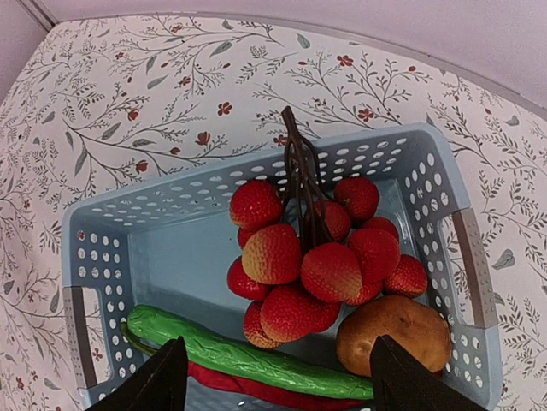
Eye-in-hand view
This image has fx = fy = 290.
My fingers need to get to the red chili located at (215,380). Left or right, up or down, forward or back, by how much each? No need to be exact. Answer in a sentence. Answer: You'd move 49 mm to the left, 130 mm down and 62 mm forward.
Along the direction of approach, how far does the basket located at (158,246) lie ahead of the tips? No need to be exact. Tell me briefly. Answer: Around 156 mm forward.
Please say if the basket is on the left or right of the tool. Tell me briefly. Answer: Left, judging by the image.
How far past the fingertips, in the pointing direction, is the long green vegetable located at (211,351)? No need to be exact. Tell me briefly. Answer: 69 mm from the fingertips.
For alignment with the long green vegetable located at (211,351), would you move the gripper left or right? Tell me briefly. Answer: It's left for the long green vegetable located at (211,351).
up or down, end-effector frame, gripper line to the long green vegetable located at (211,351), how far
No need to be exact. Tell me briefly. Answer: Offset is 97 mm down.
